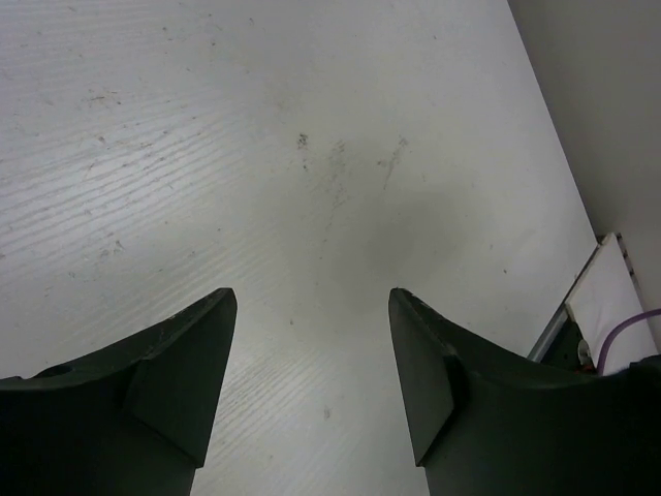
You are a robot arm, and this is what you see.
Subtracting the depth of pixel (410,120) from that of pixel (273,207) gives -3.5 inches.
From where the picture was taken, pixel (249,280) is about 8.9 inches away.
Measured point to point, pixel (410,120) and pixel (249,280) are 7.8 inches apart.
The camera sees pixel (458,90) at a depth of 14.9 inches.
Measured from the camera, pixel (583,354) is 17.5 inches away.
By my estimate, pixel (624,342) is 20.5 inches from the camera.
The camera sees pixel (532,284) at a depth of 16.3 inches.
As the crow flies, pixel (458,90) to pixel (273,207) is 9.6 inches.
